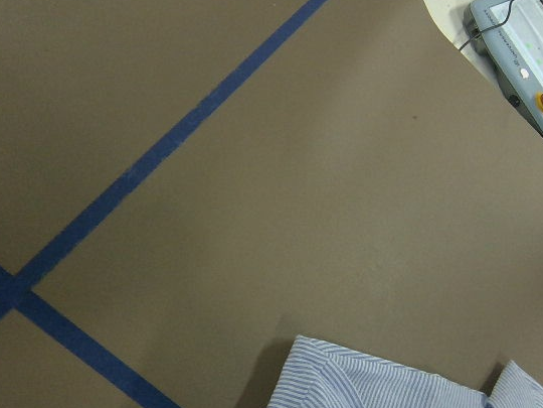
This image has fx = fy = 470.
(1) Which one is farther, camera-wise: the spot at (82, 356) or the spot at (485, 406)?
A: the spot at (485, 406) B: the spot at (82, 356)
Solution: A: the spot at (485, 406)
(2) Work out how far the spot at (526, 85) is from the camera's viewpoint.
A: 14.7 inches B: 25.0 inches
Solution: B: 25.0 inches
(3) How far is the spot at (516, 100) from where the picture was taken?
A: 79.7 inches B: 14.3 inches C: 25.4 inches D: 44.9 inches
Solution: C: 25.4 inches
(4) So how far away from us is the spot at (493, 147) in this picture?
A: 16.4 inches B: 10.4 inches C: 26.1 inches D: 6.5 inches
Solution: A: 16.4 inches
(5) Depth-wise, the spot at (16, 115) or the spot at (344, 136): which comes first?
A: the spot at (344, 136) B: the spot at (16, 115)
Solution: B: the spot at (16, 115)
(6) distance from the spot at (516, 100) to the spot at (82, 356)?
A: 45.3 inches B: 25.2 inches
Solution: B: 25.2 inches
(7) Could you tell me how far apart the spot at (344, 136) and the spot at (16, 115) really are?
A: 4.0 inches B: 16.6 inches C: 8.1 inches D: 33.7 inches
Solution: C: 8.1 inches
